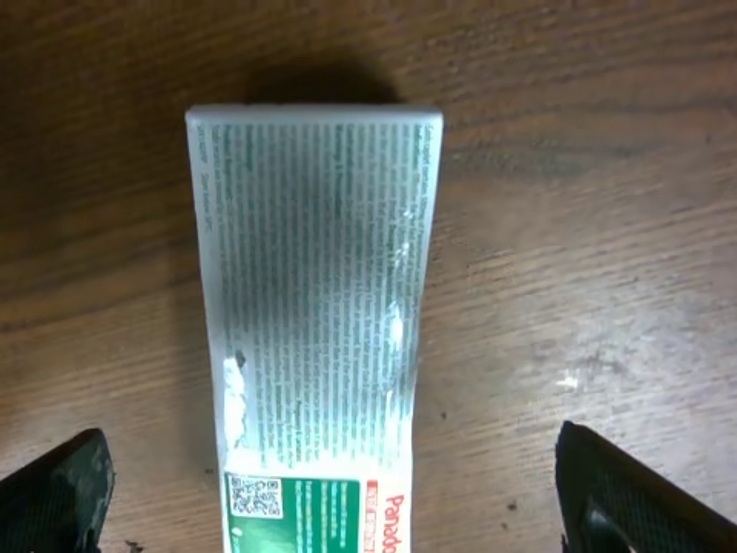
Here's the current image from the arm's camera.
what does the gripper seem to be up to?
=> probably getting ready to grab the box
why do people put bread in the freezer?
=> freezing slows down mold and staling, so the bread keeps for longer.
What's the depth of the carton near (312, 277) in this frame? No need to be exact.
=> 105 millimetres from the camera.
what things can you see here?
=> a printed box, a wooden surface and two dark gripper fingers.
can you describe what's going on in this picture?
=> a long, narrow white box covered in tiny green print lies on a dark wooden surface, with a green panel and a qr code near the bottom of the view. two dark gripper fingers poke in from the lower left and right corners. the surface is a bit shiny and the box has some worn or glossy patches.
